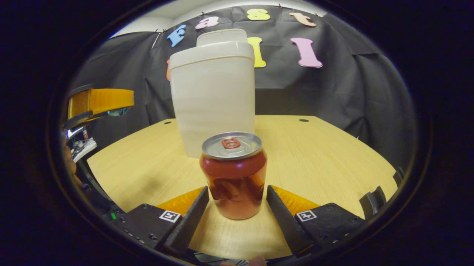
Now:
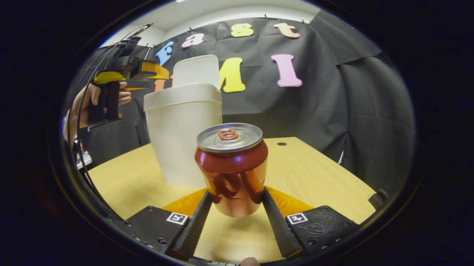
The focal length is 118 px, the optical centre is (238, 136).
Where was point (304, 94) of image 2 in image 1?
[323, 76]
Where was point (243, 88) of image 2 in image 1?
[263, 64]
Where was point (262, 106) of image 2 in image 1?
[284, 84]
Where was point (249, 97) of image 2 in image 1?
[270, 74]
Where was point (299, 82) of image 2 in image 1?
[319, 64]
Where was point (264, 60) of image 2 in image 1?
[284, 42]
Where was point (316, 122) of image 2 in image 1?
[334, 103]
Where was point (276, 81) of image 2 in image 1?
[297, 60]
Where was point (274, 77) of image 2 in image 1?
[294, 57]
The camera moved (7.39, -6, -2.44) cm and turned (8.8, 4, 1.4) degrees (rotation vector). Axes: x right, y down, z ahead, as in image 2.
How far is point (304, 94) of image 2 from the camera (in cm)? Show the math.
Match in image 1: (323, 76)
Lens distortion: too large to triangulate
Depth by eye ≈ 61.1 cm
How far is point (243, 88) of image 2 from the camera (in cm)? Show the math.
Match in image 1: (263, 64)
Lens distortion: too large to triangulate
Depth by eye ≈ 69.2 cm
